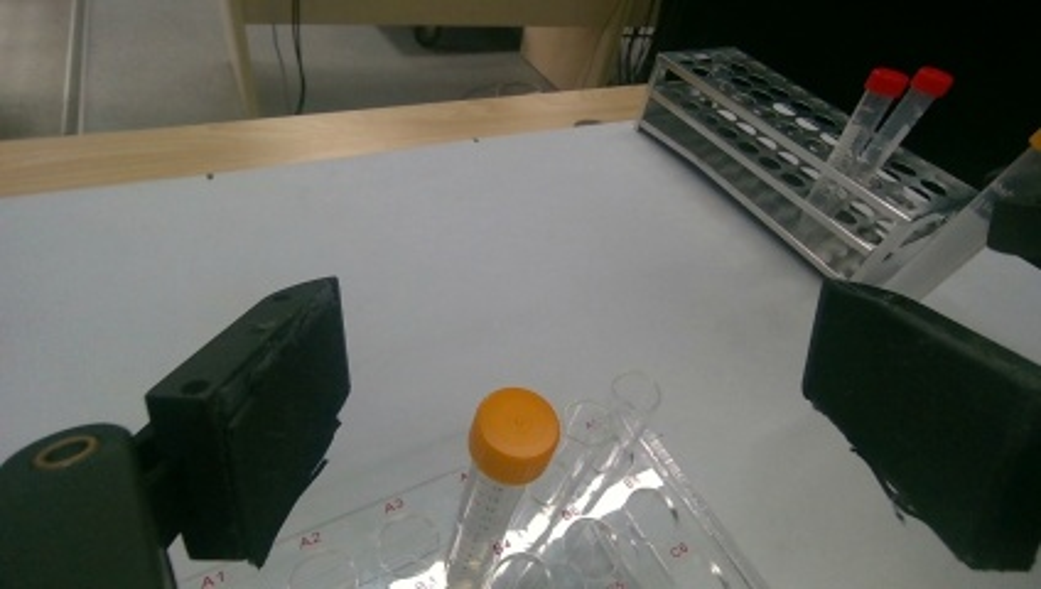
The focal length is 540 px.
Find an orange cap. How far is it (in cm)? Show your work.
Location: (514, 430)
Endpoints: (494, 479), (532, 391)
Size in pixels = sqrt((532 - 494)^2 + (479 - 391)^2) = 96 px
Real size: about 2.3 cm
Depth = focal length * real size / size in pixels = 540 * 2.3 / 96 = 12.9 cm
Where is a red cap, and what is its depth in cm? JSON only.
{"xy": [887, 79], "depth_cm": 32.8}
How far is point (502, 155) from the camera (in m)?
0.436
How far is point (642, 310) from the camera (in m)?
0.338
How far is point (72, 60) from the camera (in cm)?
168.6
